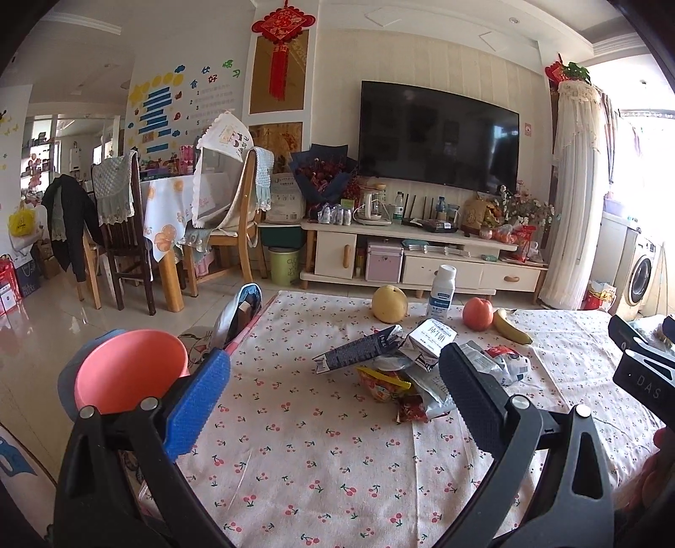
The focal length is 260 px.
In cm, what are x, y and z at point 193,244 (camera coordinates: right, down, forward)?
(-83.2, -18.2, 136.8)

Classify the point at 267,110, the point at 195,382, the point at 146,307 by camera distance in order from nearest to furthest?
the point at 195,382 < the point at 146,307 < the point at 267,110

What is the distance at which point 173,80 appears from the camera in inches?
58.83

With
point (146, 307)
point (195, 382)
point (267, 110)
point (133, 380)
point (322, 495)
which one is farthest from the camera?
point (267, 110)

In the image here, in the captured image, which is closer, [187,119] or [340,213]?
[340,213]

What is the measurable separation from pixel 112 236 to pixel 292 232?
1172 mm

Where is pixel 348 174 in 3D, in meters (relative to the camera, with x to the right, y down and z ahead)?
(0.094, -0.621, 1.511)

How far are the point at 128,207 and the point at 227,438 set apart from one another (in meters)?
1.202

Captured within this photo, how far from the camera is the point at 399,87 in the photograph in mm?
1372

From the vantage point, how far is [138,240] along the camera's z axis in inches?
42.47

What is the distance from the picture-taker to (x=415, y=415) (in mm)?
298

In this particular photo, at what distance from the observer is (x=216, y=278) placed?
1792mm

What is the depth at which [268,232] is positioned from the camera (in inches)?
65.65

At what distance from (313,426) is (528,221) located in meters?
1.982

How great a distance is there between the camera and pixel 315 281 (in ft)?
5.777

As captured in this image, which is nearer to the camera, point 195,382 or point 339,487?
point 195,382

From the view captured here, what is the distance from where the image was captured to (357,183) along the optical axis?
1.650m

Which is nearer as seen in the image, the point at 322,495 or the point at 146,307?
the point at 322,495

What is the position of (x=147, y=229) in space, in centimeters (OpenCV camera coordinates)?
(-91.5, -22.6, 102.0)

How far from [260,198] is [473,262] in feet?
4.497

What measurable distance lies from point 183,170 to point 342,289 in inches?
51.61

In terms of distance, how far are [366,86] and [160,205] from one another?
58.24 inches

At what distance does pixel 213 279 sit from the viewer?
1.782 m
